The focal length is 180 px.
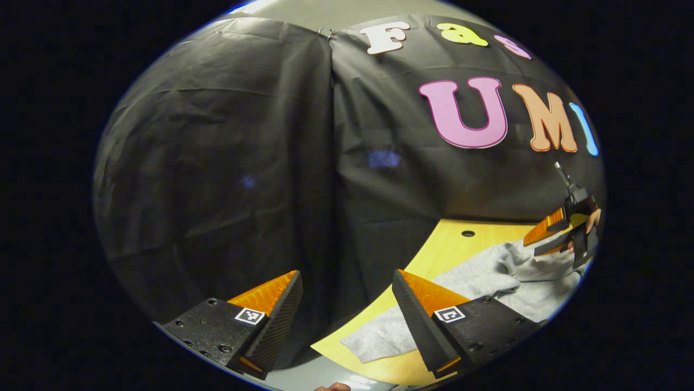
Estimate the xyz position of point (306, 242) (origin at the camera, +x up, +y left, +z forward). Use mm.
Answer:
(-171, 138, 581)

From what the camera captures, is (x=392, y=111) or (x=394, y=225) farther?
(x=394, y=225)

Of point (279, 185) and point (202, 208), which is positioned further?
point (279, 185)

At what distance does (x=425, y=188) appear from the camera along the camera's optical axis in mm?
653

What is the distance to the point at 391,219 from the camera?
2.458ft

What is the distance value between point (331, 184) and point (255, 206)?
37.3cm

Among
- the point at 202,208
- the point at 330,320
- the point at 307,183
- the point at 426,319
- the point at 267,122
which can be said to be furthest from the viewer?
the point at 330,320

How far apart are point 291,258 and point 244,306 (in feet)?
1.484

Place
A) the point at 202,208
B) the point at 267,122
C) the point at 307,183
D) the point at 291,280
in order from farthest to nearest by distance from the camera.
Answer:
the point at 307,183, the point at 267,122, the point at 202,208, the point at 291,280

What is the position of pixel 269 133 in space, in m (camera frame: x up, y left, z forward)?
(0.207, 0.214, 0.419)

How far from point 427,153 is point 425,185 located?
147mm

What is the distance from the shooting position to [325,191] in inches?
26.63

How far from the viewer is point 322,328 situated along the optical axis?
63.1 centimetres

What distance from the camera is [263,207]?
1.376ft

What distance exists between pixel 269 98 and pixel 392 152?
20.22 inches

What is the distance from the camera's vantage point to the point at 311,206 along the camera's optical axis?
59.8 cm

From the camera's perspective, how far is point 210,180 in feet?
0.983

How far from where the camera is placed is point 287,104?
0.449 meters

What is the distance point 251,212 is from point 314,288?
0.444 meters

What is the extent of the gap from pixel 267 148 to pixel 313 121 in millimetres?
244

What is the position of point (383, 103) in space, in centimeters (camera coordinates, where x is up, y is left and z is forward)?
(45.4, -15.7, 61.5)

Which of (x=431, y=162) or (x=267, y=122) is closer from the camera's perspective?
(x=267, y=122)

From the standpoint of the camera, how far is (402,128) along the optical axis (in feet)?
2.035
